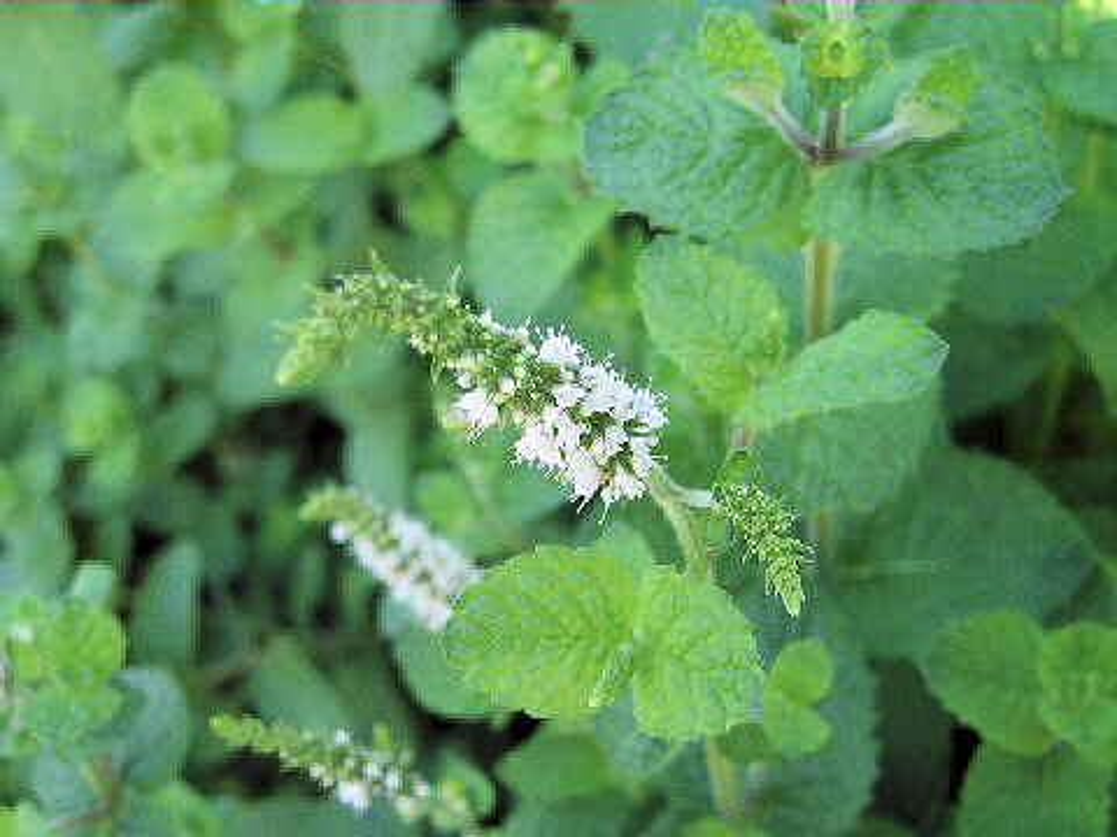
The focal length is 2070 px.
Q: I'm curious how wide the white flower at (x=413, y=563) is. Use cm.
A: 1.4 centimetres
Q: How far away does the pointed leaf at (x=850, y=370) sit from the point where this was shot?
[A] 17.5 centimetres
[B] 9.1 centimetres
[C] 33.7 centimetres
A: C
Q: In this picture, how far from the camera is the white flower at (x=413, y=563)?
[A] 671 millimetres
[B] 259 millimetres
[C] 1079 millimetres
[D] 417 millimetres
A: D
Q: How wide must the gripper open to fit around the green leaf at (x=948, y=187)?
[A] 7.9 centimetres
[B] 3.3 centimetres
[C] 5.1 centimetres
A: B
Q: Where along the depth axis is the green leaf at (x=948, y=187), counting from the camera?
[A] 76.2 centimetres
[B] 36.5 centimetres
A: B
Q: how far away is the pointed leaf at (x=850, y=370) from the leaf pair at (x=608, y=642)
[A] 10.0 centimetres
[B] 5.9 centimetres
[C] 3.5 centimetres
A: B
